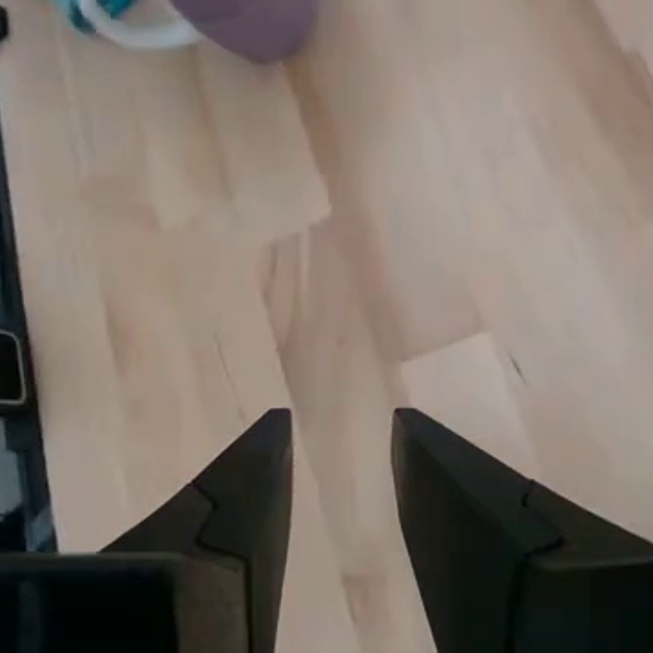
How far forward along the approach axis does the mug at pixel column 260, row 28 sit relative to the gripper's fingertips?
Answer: 238 mm
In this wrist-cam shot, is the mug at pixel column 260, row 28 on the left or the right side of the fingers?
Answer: left
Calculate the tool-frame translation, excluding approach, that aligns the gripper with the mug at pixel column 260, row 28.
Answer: left 29 mm, up 95 mm
